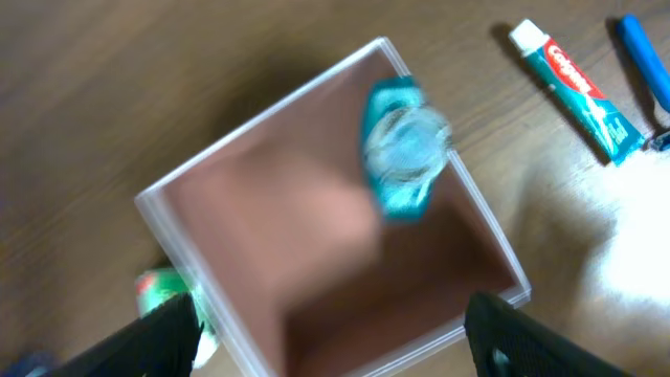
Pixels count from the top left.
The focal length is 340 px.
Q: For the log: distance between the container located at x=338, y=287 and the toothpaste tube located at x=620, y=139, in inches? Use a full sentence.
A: The real-world distance between the container located at x=338, y=287 and the toothpaste tube located at x=620, y=139 is approximately 10.7 in.
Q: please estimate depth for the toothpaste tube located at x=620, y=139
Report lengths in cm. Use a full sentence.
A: From where the picture was taken, the toothpaste tube located at x=620, y=139 is about 27.9 cm away.
